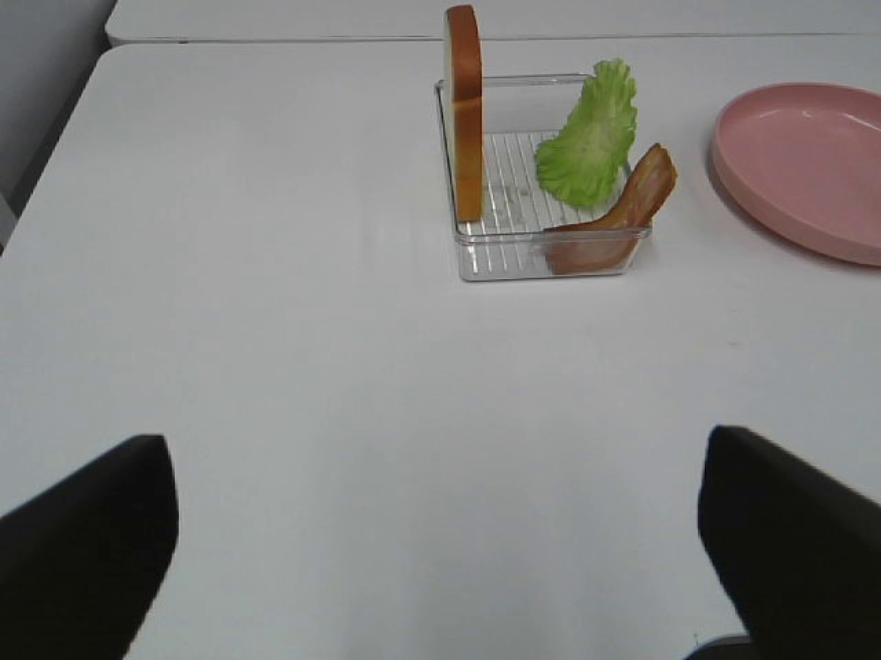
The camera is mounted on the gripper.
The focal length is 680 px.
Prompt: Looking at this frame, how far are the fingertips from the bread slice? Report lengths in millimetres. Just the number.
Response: 371

